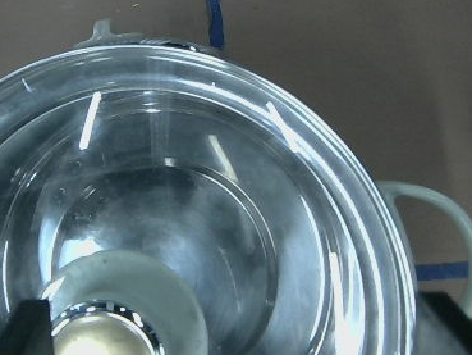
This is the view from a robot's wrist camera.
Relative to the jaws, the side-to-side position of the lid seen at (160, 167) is 0.03 m left.
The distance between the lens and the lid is 0.35 m.
